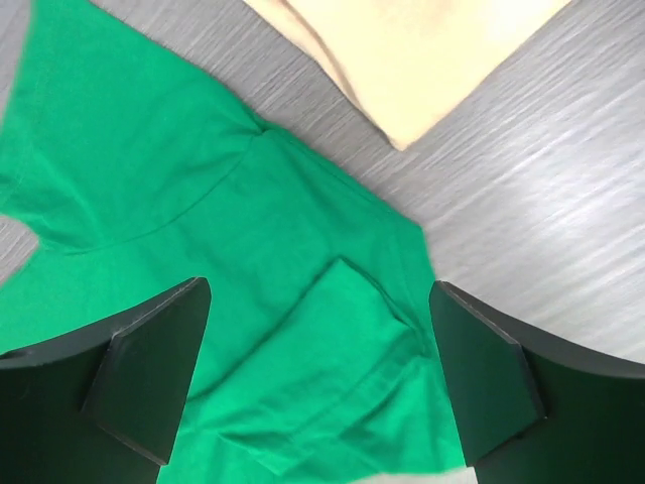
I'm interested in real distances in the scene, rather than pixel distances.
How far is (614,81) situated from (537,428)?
22.7cm

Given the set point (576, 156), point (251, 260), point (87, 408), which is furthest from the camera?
point (251, 260)

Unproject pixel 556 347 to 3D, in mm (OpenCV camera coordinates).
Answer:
(50, 23, 84)

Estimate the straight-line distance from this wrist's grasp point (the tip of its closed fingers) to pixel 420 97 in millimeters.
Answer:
130

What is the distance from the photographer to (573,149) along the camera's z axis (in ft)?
0.757

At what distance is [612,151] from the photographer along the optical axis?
8.96 inches

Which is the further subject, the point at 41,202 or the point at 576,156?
the point at 41,202

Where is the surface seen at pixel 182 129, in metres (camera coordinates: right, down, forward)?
(-0.098, -0.078, 0.273)

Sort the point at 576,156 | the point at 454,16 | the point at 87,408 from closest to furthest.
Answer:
the point at 87,408 → the point at 454,16 → the point at 576,156

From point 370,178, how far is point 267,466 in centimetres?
24.9

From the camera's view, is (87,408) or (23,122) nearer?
(87,408)

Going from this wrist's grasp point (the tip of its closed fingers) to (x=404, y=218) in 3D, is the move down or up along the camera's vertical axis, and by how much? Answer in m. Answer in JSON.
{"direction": "up", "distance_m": 0.033}

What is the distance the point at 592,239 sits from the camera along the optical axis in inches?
9.45

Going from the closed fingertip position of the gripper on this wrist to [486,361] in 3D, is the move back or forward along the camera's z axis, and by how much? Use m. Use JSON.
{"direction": "back", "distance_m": 0.050}

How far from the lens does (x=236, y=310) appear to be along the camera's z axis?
0.298 meters

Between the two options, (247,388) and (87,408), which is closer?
(87,408)

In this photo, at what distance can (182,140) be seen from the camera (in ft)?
0.901

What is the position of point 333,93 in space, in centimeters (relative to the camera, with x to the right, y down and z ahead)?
(0.6, -9.4, 25.0)

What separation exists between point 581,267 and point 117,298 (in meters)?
0.338

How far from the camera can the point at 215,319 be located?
0.994ft

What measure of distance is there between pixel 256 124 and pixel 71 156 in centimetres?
15.1

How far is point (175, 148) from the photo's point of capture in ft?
0.909

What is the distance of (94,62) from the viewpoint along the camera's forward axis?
0.897ft

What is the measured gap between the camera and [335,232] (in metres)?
0.268

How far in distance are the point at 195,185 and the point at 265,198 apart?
0.053m

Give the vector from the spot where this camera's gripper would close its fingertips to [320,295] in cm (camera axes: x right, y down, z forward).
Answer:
(0.1, 2.1, 13.1)

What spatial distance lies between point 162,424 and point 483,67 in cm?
21.8
